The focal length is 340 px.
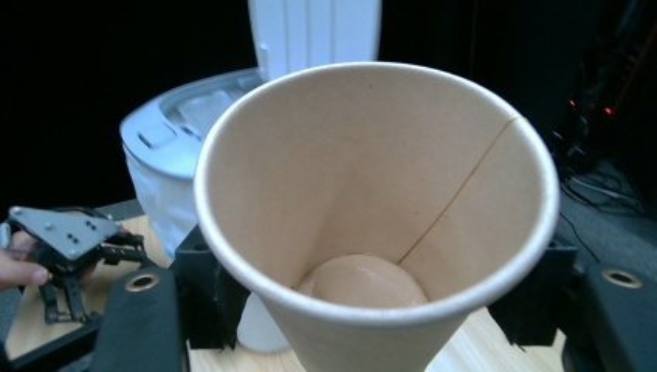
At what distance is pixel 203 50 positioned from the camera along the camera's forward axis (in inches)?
47.95

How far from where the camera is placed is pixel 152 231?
527 mm

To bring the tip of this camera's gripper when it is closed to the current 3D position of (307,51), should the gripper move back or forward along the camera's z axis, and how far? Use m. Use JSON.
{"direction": "forward", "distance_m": 0.205}

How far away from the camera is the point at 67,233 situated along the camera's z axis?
1.135 ft

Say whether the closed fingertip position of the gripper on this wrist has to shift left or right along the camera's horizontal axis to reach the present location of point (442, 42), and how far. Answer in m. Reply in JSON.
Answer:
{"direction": "right", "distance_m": 0.462}

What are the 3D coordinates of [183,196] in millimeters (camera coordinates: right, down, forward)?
(-100, 7, 233)

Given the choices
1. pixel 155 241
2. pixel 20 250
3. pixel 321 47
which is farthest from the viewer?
pixel 155 241

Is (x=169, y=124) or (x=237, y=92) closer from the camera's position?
(x=169, y=124)

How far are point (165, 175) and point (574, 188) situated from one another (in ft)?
6.358

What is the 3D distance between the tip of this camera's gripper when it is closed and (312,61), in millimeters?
241

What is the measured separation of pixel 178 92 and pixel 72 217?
177 mm

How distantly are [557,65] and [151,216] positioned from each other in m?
1.487

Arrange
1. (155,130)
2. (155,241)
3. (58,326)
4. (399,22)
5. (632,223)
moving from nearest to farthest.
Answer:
(155,130) → (58,326) → (155,241) → (399,22) → (632,223)

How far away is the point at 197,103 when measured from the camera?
351 mm

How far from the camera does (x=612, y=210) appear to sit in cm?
152.6

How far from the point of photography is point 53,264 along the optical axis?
1.186ft

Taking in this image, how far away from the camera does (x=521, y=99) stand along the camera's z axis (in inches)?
54.82

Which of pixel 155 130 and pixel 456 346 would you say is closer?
pixel 155 130

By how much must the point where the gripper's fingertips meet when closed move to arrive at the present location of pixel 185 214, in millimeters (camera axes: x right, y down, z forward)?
(-113, 15, 133)

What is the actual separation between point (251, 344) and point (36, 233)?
0.240 m

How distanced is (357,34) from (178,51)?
1.134 meters

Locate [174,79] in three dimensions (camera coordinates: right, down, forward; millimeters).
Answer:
(-570, -393, 1246)

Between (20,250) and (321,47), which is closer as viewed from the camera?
(321,47)

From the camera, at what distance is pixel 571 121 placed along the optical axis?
1603 millimetres

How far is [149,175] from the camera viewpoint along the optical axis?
24.3cm

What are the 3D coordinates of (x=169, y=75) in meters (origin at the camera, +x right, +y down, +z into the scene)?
(-0.581, -0.406, 1.230)

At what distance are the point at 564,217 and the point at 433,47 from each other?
95.4cm
